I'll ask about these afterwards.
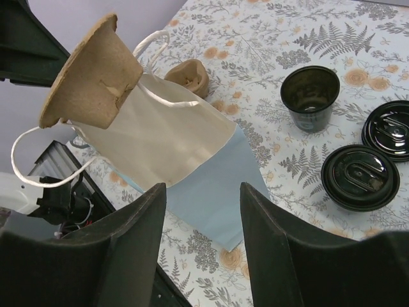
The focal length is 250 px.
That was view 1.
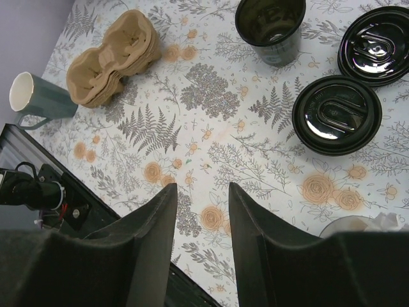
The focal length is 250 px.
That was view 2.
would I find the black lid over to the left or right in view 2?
right

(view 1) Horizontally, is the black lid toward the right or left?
right

